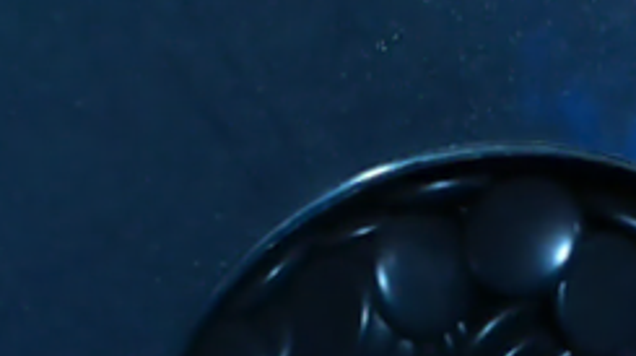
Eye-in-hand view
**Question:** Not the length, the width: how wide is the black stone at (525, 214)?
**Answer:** approx. 0.019m

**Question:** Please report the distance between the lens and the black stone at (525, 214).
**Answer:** approx. 0.200m

